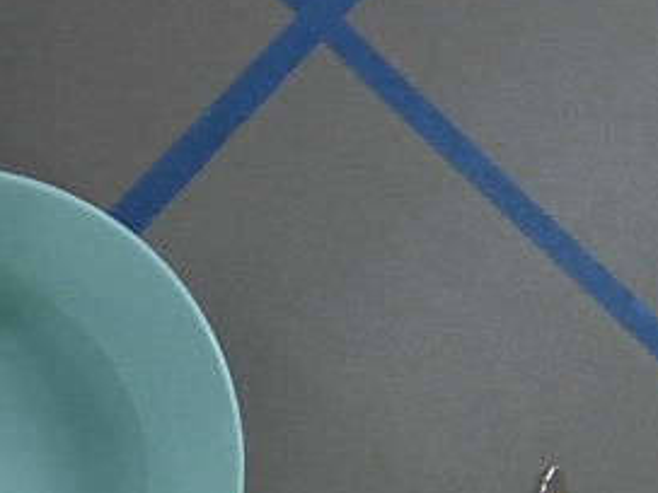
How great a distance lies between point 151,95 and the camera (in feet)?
0.986

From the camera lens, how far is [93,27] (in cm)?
29.9

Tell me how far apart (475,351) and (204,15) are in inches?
4.69

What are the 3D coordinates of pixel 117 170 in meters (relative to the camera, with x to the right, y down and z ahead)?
(-0.055, -0.020, 0.291)

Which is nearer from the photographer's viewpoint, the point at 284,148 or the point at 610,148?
the point at 284,148

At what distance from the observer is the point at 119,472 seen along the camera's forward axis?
0.260 meters

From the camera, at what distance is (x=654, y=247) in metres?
0.350

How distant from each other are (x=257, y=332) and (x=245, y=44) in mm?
82

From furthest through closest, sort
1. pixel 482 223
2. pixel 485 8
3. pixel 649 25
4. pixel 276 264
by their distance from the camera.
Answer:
pixel 649 25 > pixel 485 8 > pixel 482 223 > pixel 276 264

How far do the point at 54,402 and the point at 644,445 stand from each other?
0.169m

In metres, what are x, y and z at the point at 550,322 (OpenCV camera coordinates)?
(0.062, 0.022, 0.329)

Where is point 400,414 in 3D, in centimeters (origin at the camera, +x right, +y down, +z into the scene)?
(1.9, 4.5, 30.2)

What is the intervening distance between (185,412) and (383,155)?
109 millimetres

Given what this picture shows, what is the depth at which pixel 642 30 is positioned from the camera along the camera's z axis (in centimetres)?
37.2

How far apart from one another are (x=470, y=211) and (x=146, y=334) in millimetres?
117

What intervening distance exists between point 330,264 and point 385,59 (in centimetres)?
6.5

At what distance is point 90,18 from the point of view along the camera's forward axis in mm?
300

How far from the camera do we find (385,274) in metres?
0.313

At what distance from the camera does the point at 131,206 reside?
0.289 metres

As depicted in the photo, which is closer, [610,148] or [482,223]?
[482,223]

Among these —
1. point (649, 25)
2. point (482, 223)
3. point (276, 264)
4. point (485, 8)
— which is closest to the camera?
point (276, 264)

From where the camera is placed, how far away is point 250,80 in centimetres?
31.3
